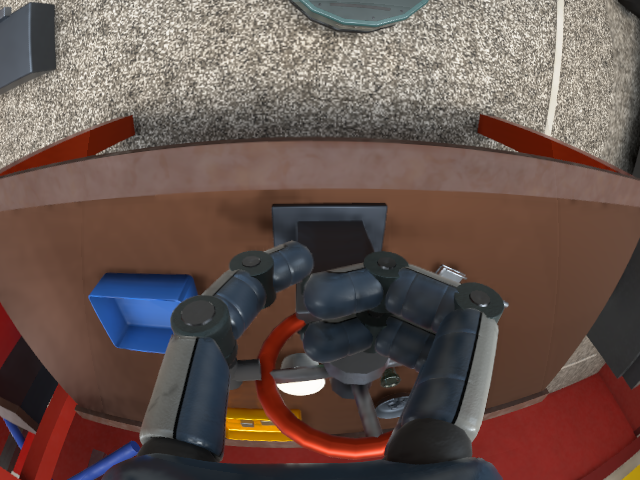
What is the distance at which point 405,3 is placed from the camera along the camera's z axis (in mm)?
719

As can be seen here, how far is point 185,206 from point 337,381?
1.008 ft

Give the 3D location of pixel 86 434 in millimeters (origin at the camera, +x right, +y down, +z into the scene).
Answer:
(-2706, 2254, 2262)

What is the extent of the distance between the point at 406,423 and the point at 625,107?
2.300 meters

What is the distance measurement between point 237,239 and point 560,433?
4.248 metres

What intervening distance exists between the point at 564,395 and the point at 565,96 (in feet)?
12.583

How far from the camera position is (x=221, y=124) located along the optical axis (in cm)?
111.9

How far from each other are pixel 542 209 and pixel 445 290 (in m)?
0.501

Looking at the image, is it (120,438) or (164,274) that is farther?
(120,438)

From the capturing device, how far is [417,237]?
0.439m

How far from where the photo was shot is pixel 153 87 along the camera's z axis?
1.005m

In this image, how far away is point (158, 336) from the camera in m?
0.484

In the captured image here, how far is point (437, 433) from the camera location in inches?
1.64

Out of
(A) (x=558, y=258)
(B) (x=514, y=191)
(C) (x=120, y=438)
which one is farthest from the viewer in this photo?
(C) (x=120, y=438)

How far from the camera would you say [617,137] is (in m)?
1.168

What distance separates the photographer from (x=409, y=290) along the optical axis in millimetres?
79

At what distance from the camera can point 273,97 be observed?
108.1 centimetres

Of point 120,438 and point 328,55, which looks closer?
point 328,55

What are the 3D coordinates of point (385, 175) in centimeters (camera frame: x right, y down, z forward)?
(8.1, -8.0, 36.6)

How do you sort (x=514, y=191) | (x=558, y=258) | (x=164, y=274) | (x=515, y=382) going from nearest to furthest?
1. (x=514, y=191)
2. (x=164, y=274)
3. (x=558, y=258)
4. (x=515, y=382)

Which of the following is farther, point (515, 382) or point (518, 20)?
point (518, 20)

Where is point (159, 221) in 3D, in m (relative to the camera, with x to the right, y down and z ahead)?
(-0.233, -0.027, 0.400)
